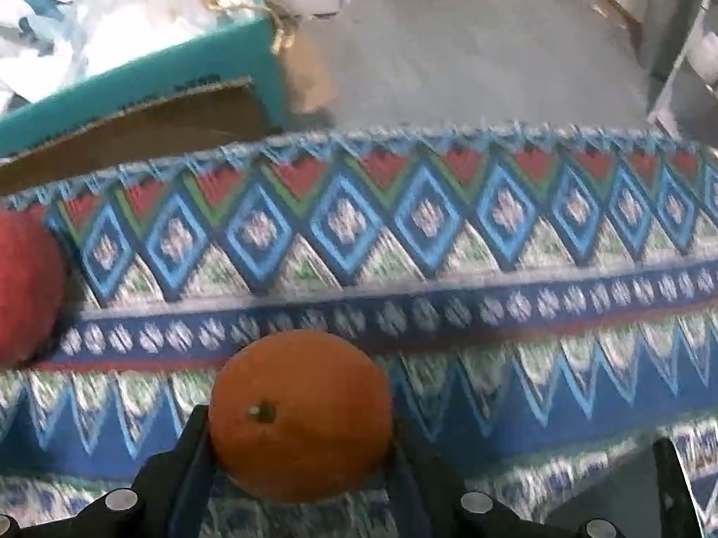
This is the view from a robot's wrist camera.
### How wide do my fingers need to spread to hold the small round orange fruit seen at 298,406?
0.04 m

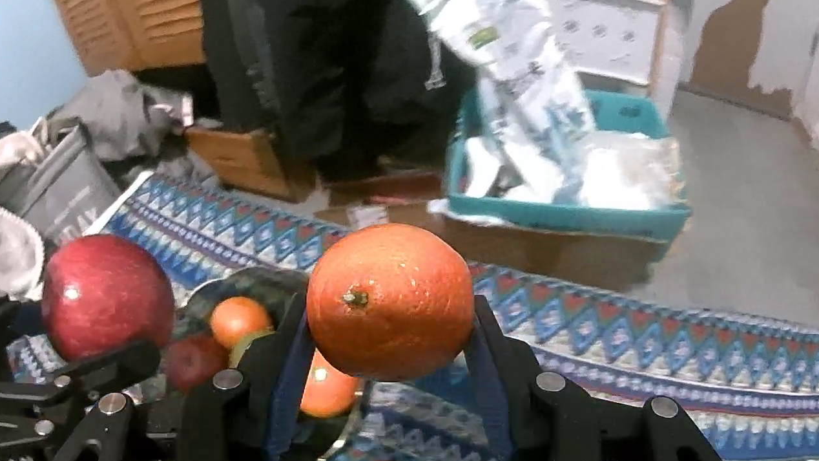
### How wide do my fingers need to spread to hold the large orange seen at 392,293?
0.04 m

